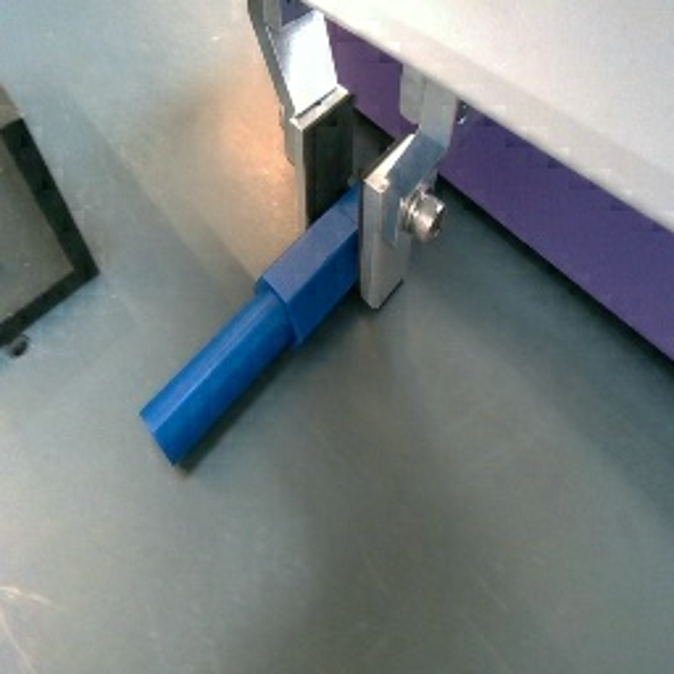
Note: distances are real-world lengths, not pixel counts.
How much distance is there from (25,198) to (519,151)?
0.157 meters

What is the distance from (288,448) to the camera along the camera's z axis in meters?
0.122

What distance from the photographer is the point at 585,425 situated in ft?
0.419

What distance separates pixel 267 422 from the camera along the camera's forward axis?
0.125 meters

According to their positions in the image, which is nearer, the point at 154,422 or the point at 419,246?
the point at 154,422

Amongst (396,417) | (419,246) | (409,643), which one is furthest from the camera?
(419,246)

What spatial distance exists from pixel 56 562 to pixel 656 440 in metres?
0.176

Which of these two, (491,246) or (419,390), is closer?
(419,390)

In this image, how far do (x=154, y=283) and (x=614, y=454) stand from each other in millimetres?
157

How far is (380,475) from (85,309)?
0.355 feet

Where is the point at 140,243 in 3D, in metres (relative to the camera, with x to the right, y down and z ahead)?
(-0.071, -0.026, 0.154)

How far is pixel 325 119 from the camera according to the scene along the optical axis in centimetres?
13.2

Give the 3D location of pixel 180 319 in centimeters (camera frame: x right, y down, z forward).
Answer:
(-5.1, -0.4, 14.0)

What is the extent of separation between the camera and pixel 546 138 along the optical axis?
0.061m

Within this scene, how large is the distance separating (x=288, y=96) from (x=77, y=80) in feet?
0.445

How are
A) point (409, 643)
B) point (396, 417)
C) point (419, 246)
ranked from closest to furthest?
point (409, 643) → point (396, 417) → point (419, 246)

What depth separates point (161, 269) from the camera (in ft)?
0.489

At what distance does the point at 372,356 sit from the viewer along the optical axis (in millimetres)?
136

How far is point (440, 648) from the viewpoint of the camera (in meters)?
0.101

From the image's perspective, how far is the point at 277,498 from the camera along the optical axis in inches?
4.56

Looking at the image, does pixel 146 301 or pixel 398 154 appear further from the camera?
pixel 146 301

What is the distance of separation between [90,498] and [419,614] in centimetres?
9.3

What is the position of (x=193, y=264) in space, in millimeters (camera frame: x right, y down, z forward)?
(-50, -20, 151)
